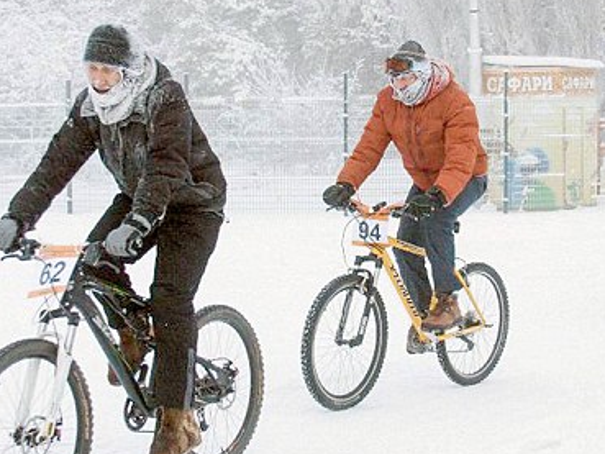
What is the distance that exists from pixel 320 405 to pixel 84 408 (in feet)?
7.16

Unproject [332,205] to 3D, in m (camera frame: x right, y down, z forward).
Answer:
(0.14, -0.10, 6.66)

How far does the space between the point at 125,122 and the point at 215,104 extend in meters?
17.1

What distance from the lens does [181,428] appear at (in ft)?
16.9

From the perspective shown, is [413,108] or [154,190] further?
[413,108]

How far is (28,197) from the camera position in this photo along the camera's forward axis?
5.08 metres

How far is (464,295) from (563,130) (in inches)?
561

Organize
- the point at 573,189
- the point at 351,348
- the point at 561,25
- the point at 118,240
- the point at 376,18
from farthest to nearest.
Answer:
the point at 376,18 → the point at 561,25 → the point at 573,189 → the point at 351,348 → the point at 118,240

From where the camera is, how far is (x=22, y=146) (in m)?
28.9

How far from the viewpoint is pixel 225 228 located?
18.6 metres

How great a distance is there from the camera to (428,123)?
7.07 m

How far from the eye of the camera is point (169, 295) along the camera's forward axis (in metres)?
5.13

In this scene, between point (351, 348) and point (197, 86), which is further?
point (197, 86)

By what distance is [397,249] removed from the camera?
282 inches

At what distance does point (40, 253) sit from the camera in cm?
477

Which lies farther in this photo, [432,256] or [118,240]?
[432,256]

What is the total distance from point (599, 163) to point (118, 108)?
741 inches

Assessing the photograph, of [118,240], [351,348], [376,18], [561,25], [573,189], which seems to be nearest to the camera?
[118,240]

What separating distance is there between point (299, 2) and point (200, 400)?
5668cm

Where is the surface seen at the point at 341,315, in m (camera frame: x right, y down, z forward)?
(0.19, 0.42, 6.70)

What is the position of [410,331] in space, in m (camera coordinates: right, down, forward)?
(0.57, 0.55, 7.36)

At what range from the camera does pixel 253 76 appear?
170ft

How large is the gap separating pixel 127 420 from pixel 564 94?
17318mm
